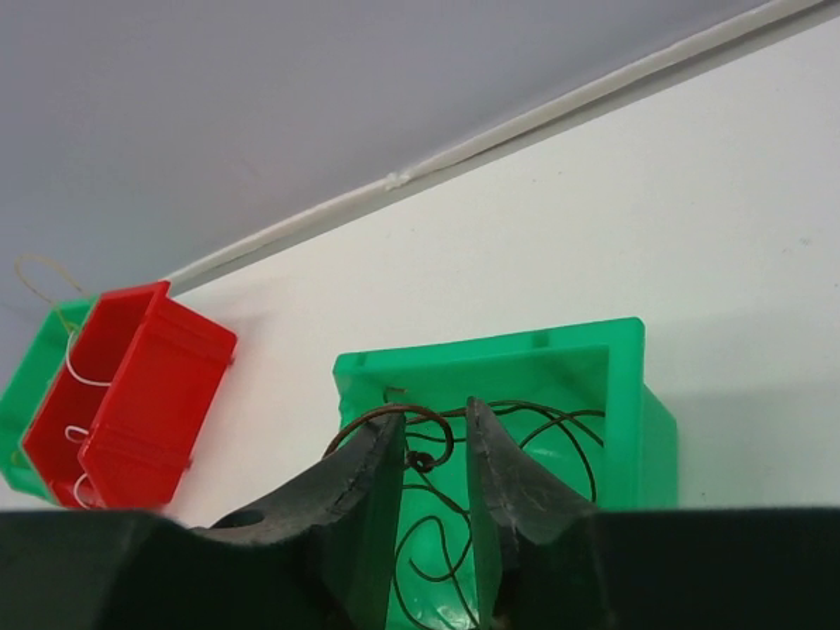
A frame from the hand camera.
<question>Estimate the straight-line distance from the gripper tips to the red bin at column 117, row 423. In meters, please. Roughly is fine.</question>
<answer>About 0.33 meters.</answer>
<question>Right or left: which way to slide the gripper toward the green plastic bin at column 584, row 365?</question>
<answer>Right.</answer>
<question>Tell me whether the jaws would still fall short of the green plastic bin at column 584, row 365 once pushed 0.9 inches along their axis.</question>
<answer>Yes.</answer>
